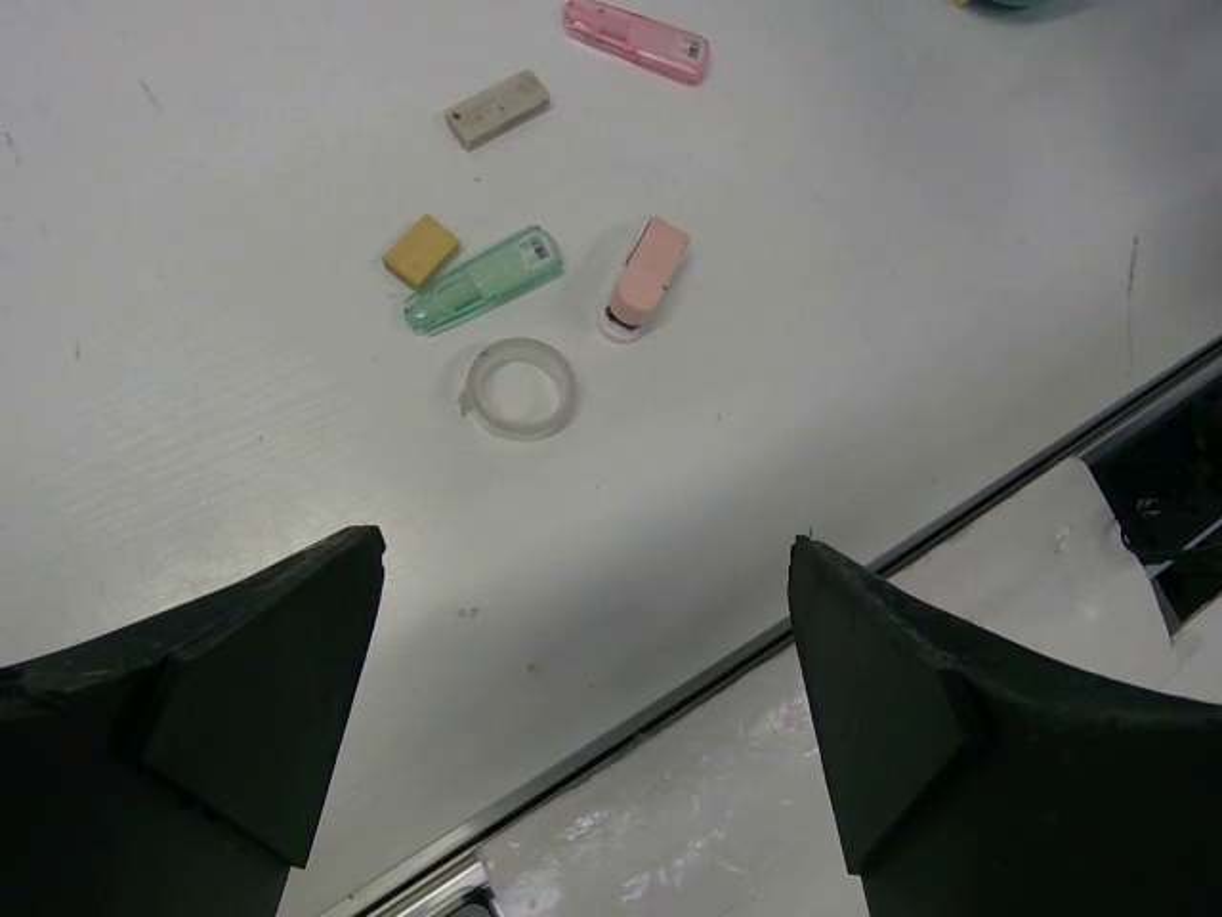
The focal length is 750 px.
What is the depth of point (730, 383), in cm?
40.7
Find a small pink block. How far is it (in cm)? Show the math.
Location: (646, 279)
Edges: (618, 326), (674, 228)
Span in the image = sqrt((674 - 618)^2 + (326 - 228)^2) = 113 px
Actual span: about 5.8 cm
Depth = focal length * actual span / span in the image = 750 * 5.8 / 113 = 38.5 cm
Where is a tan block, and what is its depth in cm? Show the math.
Location: (421, 251)
Edges: (396, 277), (446, 227)
Span in the image = sqrt((446 - 396)^2 + (277 - 227)^2) = 71 px
Actual span: about 3.6 cm
Depth = focal length * actual span / span in the image = 750 * 3.6 / 71 = 38.0 cm
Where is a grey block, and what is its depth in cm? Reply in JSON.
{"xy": [499, 109], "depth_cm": 39.0}
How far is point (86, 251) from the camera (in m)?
0.34
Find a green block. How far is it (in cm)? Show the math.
Location: (485, 281)
Edges: (408, 320), (556, 245)
Span in the image = sqrt((556 - 408)^2 + (320 - 245)^2) = 166 px
Actual span: about 8.4 cm
Depth = focal length * actual span / span in the image = 750 * 8.4 / 166 = 38.0 cm
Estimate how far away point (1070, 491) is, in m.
0.44
